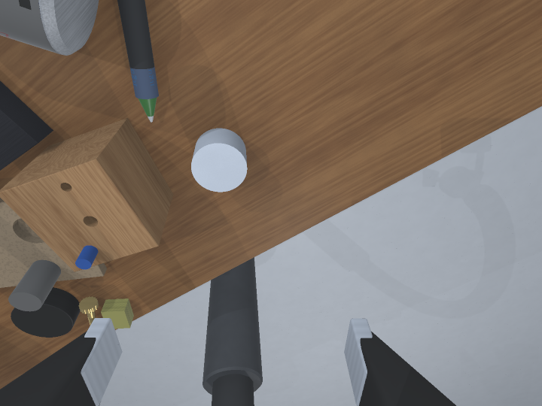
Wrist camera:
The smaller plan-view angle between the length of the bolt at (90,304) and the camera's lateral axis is 81°.
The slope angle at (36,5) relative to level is 14°.
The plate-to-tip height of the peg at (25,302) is 0.041 m.
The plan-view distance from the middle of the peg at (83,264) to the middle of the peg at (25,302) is 0.118 m.
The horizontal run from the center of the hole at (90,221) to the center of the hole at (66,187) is 0.030 m.
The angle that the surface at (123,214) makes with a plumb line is 90°.
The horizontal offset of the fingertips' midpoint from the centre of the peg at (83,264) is 0.140 m.
